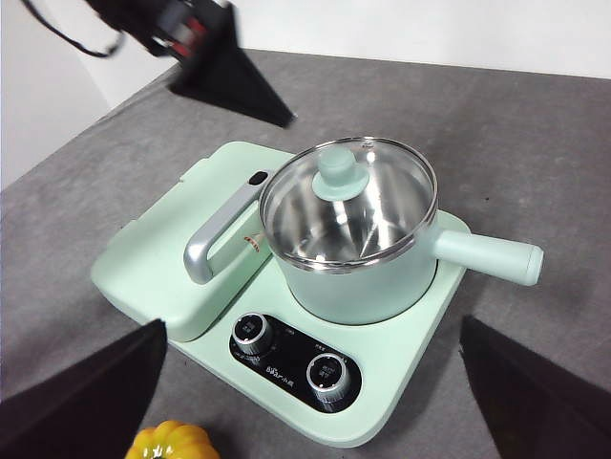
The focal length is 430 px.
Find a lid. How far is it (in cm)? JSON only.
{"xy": [345, 207], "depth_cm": 35.7}
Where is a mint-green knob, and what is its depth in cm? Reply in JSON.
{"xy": [340, 179], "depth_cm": 35.2}
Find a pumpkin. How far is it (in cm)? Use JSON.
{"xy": [170, 440], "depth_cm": 36.3}
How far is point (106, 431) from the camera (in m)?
0.09
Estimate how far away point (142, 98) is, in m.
0.94
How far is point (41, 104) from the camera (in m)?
1.39
